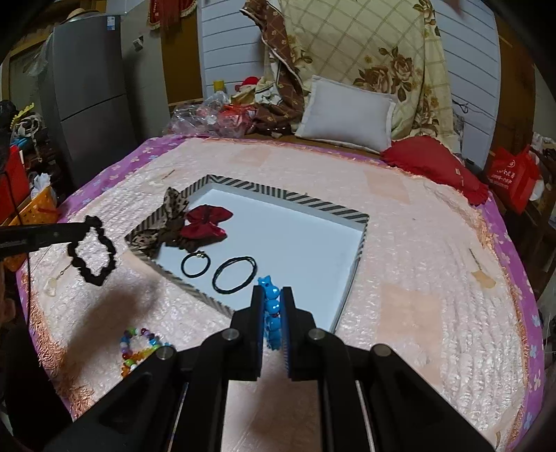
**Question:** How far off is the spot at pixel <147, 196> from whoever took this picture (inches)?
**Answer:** 18 in.

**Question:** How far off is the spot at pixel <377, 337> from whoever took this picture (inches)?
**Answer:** 8 in.

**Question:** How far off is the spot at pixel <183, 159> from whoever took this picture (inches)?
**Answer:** 24 in.

